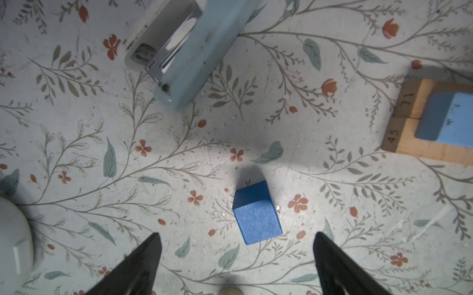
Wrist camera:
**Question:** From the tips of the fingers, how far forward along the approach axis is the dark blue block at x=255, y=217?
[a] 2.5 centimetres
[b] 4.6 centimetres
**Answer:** [a]

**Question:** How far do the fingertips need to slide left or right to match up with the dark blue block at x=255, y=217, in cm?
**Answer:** right by 1.5 centimetres

